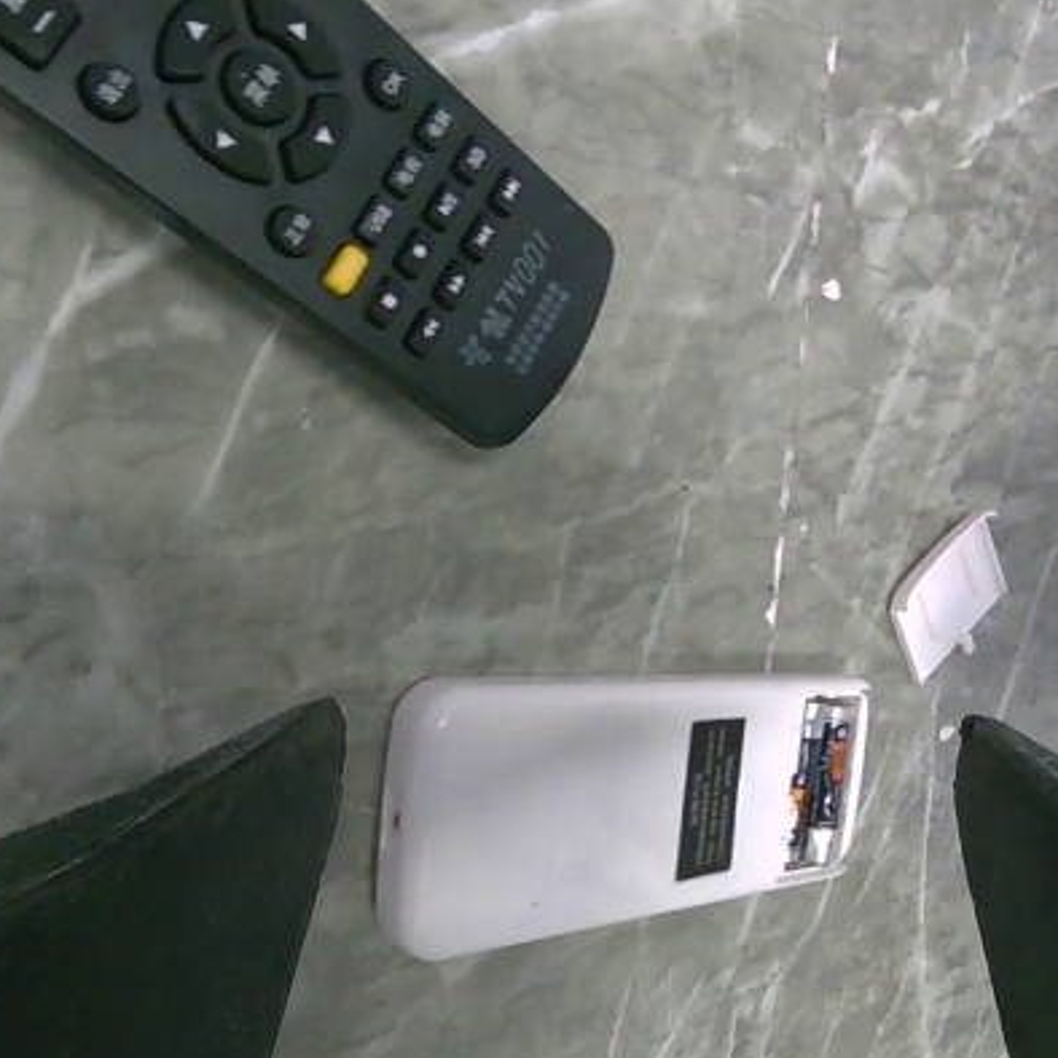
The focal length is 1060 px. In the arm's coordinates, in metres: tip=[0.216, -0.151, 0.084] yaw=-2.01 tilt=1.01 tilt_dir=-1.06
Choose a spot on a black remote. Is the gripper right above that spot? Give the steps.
Black remote: at (229, 89)
Where the gripper would land: (397, 662)
Gap right in the image ≈ -0.037 m
Gap up in the image ≈ 0.091 m
Image right, in the arm's axes = (cos(yaw), sin(yaw)) = (cos(-2.01), sin(-2.01)) = (-0.425, -0.905)
Image up, in the arm's axes = (-sin(yaw), cos(yaw)) = (0.905, -0.425)
Move = gap right × image right + gap up × image up = -0.037 × (-0.425, -0.905) + 0.091 × (0.905, -0.425) = (0.098, -0.005) m
Target = tip + move = (0.216, -0.151) + (0.098, -0.005) = (0.314, -0.156) m
Length of the move = √(0.098² + (-0.005)²) = 0.098 m
Lined up (within 0.02 m)? 0.098 ≥ 0.02, so no
